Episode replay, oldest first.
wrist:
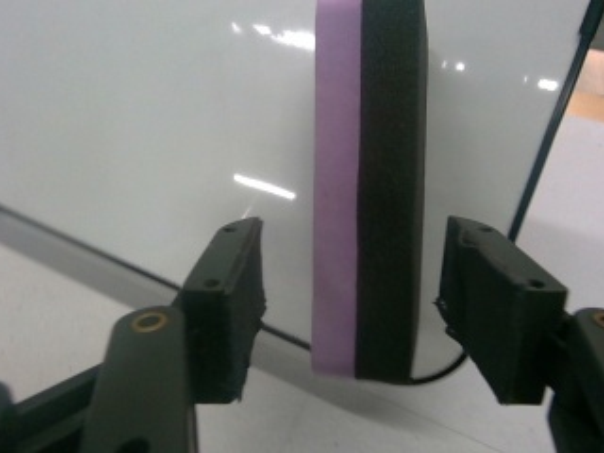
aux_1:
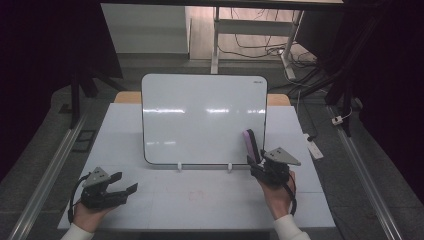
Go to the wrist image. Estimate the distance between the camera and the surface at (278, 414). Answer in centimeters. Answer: 17.4 centimeters
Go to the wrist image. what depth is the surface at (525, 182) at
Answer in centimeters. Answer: 13.8 centimeters
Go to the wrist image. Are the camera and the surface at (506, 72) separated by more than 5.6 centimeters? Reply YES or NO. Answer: YES
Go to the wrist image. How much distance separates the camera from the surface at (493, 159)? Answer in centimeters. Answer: 14.1 centimeters
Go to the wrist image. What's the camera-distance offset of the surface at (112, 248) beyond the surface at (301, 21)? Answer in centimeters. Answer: 3.6 centimeters
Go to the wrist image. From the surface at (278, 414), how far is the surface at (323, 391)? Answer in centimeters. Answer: 2.2 centimeters
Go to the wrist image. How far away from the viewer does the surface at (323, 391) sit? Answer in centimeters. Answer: 18.1 centimeters
